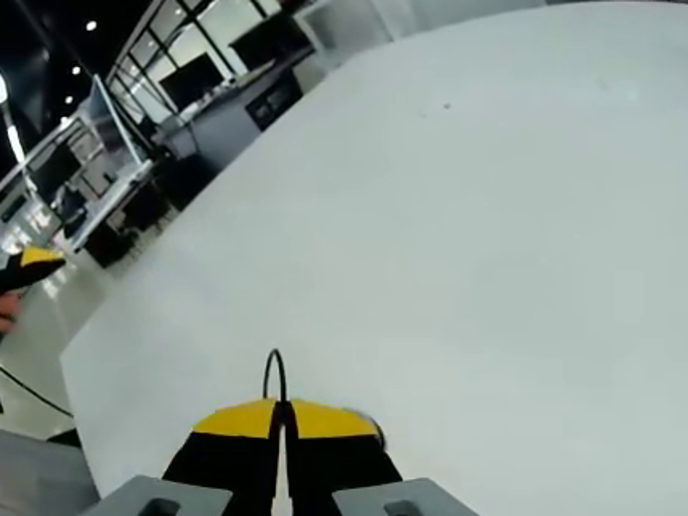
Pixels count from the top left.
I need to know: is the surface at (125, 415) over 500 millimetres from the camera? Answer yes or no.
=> No.
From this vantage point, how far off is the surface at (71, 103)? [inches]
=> 142.0 inches.
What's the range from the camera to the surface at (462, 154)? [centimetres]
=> 32.3 centimetres.
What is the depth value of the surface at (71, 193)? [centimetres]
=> 277.4 centimetres.
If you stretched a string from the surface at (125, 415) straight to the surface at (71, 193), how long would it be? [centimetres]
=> 381.2 centimetres.
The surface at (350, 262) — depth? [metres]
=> 0.290 metres.
